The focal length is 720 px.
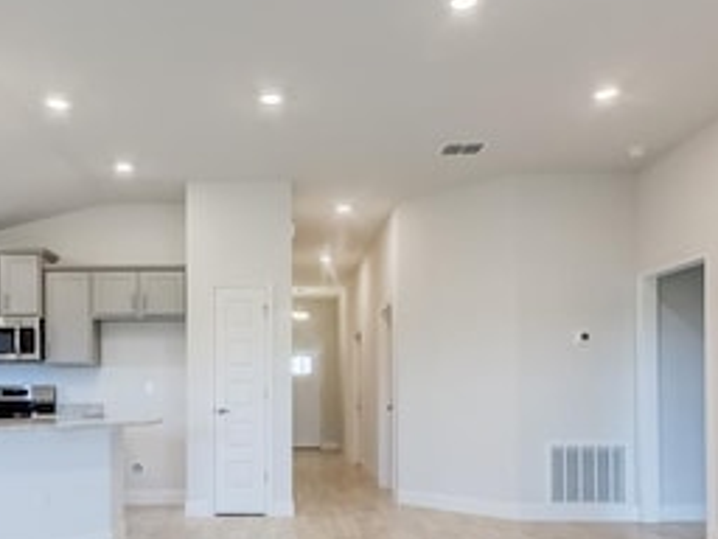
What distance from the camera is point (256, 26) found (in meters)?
3.98

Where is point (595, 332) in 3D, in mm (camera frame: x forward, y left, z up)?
(6608, -2000, -611)

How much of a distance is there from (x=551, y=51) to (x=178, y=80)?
217cm

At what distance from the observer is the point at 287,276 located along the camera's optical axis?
6.54m

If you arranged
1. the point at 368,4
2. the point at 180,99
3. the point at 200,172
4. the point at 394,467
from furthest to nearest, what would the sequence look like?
the point at 394,467 > the point at 200,172 > the point at 180,99 > the point at 368,4

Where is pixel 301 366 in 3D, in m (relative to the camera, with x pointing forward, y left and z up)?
(13.75, 1.19, -1.93)

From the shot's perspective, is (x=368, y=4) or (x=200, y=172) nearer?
(x=368, y=4)

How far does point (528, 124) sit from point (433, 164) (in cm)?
103

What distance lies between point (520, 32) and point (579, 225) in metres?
2.90

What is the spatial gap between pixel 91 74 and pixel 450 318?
4.01m

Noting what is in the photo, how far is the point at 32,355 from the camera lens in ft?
21.0

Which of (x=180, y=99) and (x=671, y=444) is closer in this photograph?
(x=180, y=99)

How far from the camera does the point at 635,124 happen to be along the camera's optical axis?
5740 mm

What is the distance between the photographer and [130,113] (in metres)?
4.97

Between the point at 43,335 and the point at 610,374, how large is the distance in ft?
17.1

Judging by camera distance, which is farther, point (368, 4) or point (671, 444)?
point (671, 444)

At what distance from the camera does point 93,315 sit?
6.69 metres

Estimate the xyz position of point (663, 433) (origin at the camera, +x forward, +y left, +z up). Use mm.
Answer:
(6419, -2541, -1457)

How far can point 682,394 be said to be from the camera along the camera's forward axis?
21.4ft

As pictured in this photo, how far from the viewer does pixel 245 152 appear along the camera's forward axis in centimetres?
589

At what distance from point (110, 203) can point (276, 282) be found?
2068 millimetres

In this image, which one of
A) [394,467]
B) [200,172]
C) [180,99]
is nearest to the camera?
[180,99]

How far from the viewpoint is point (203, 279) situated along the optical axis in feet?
21.1
